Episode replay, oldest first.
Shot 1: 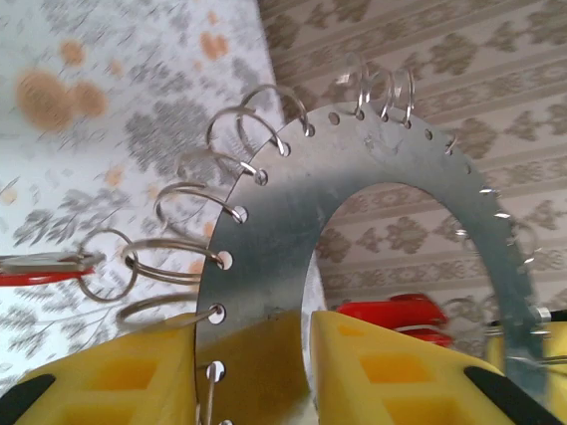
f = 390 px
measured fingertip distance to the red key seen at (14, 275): 209 mm
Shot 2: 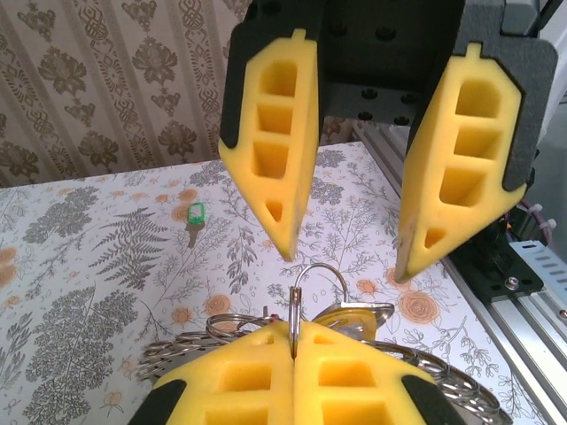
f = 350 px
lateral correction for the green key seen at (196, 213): left
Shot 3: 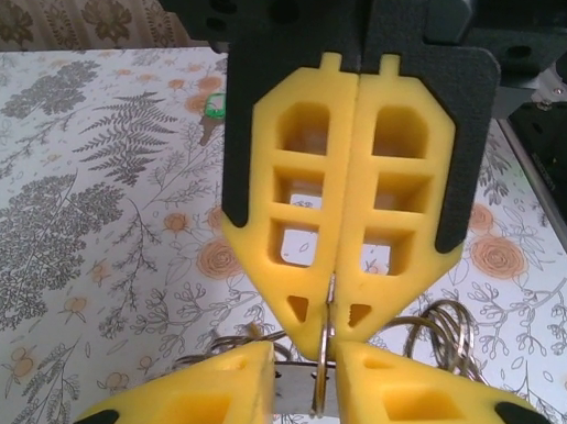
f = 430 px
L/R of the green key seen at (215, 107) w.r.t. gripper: left
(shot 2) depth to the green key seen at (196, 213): 490 mm
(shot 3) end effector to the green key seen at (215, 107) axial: 388 mm
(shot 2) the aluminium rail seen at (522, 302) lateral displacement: right 242 mm
